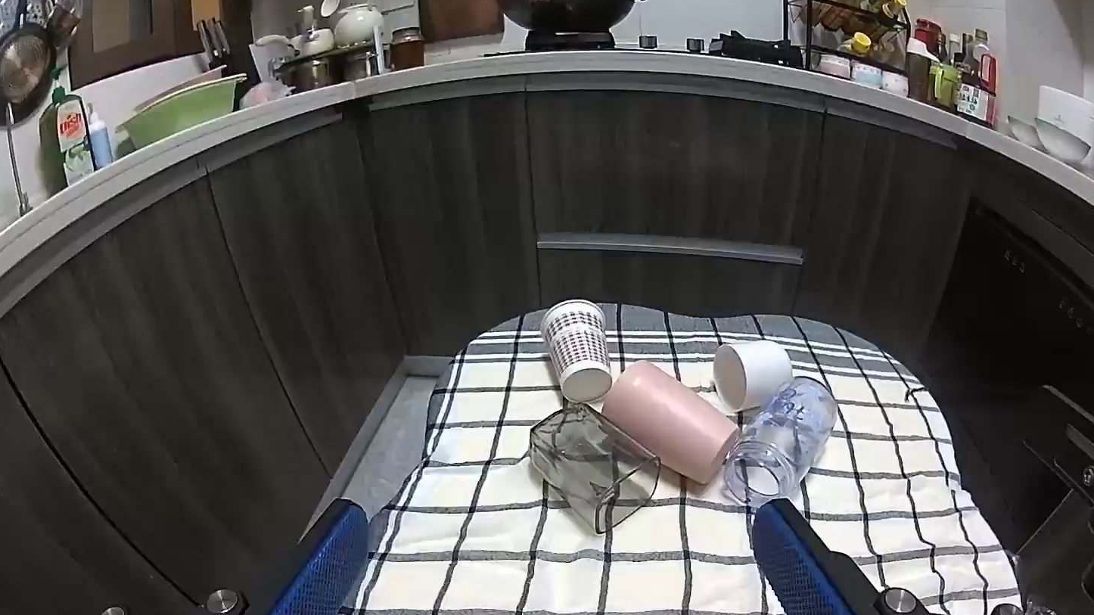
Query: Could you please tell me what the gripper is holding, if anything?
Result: Nothing
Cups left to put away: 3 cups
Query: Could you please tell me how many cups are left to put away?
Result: There are 3 cups left to put away.
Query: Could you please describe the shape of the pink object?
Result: The pink object is shaped like a cylinder.
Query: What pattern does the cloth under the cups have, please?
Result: Dark checked lines on white
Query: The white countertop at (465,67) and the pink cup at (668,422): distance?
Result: 778 millimetres
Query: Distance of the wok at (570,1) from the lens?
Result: 790 millimetres
